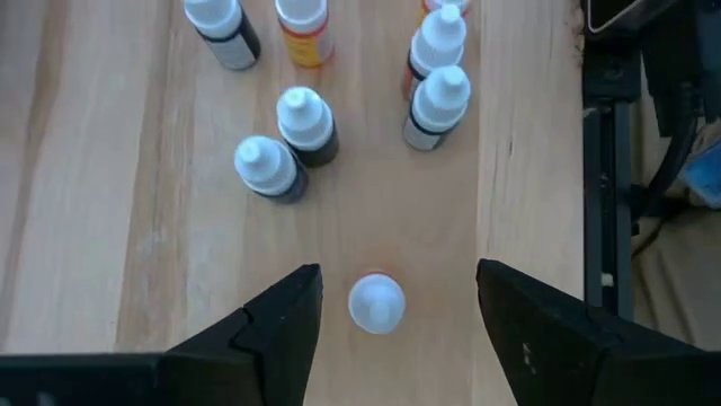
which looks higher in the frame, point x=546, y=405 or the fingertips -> the fingertips
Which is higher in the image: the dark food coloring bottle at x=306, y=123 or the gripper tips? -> the dark food coloring bottle at x=306, y=123
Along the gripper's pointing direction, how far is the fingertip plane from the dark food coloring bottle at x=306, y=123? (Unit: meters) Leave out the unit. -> 0.016
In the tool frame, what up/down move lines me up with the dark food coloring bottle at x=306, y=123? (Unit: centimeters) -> up: 4.2
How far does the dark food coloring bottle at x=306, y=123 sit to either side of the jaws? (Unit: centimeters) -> left: 2.7
